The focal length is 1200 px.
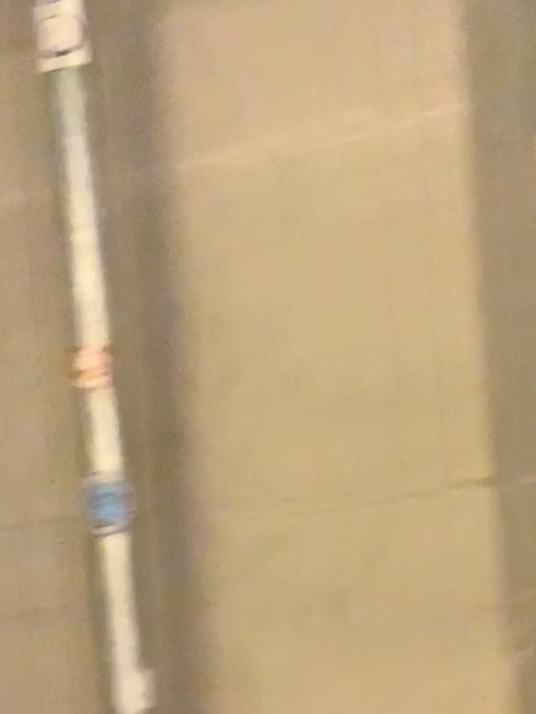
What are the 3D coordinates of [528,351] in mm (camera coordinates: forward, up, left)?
(1731, 10, -378)

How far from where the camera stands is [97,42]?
5.44 feet

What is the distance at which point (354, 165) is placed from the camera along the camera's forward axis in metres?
1.57

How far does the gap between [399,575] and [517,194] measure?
1.94 feet

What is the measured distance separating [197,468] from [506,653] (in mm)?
472

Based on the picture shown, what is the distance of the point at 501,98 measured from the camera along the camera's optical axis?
1.68 metres

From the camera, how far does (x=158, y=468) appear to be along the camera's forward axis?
1.63m

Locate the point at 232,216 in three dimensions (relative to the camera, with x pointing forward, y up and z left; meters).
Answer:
(1.62, 0.19, 0.05)

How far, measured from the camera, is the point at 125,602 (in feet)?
5.43

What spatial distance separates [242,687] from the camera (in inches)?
61.3

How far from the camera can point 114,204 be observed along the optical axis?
5.35 ft

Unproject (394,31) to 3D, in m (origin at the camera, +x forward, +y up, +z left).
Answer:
(1.56, 0.41, -0.16)

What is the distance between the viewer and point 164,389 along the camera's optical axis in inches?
64.0

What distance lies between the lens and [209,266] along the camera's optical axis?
1.62m

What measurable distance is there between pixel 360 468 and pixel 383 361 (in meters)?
0.14
